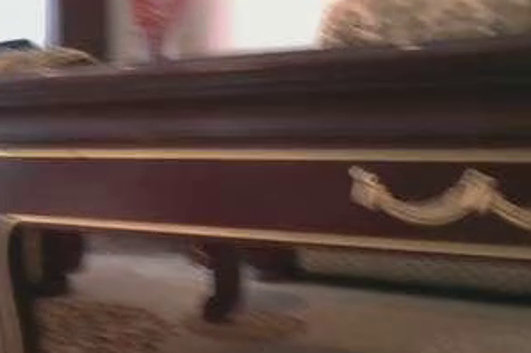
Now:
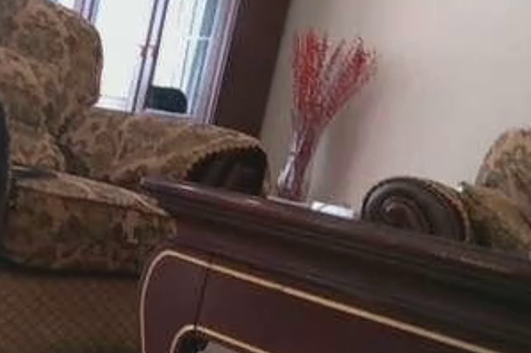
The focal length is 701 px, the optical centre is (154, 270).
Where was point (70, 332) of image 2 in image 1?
out of view
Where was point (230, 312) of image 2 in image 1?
[42, 194]
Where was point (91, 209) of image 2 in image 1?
out of view
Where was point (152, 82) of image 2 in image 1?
out of view
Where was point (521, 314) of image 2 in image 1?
[285, 108]
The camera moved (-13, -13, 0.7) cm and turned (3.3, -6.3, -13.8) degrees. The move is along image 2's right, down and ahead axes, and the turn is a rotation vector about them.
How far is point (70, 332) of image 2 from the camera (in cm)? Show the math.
In image 1: out of view, so can't triangulate
Depth ≈ 158.0 cm
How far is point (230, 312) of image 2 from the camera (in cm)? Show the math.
In image 1: (42, 194)
Lens distortion: small
Corrected for the turn = (42, 194) rotated by (-3.3, 6.3, 13.8) degrees = (136, 220)
Shift in x = 136 − 230 = -94 px
Pixels from centre = 136 − 154 = -18 px
Depth = (focal length × move right − pixels from centre × move ahead) / shift = (701 × (-13) − (-18) × 0.7) / (-94) = (-9113 − (-12.6)) / (-94) = -9100.4 / (-94) = 96.8 cm
